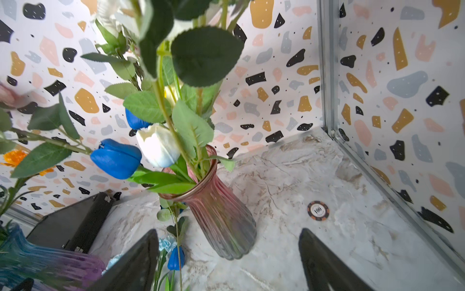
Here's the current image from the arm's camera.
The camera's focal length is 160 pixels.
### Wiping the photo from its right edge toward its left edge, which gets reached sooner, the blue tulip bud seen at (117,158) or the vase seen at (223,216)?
the vase

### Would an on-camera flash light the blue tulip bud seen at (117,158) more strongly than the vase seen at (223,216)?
yes

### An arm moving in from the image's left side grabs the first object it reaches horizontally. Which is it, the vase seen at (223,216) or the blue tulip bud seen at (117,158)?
the blue tulip bud

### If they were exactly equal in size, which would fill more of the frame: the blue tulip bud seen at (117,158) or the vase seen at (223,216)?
the blue tulip bud

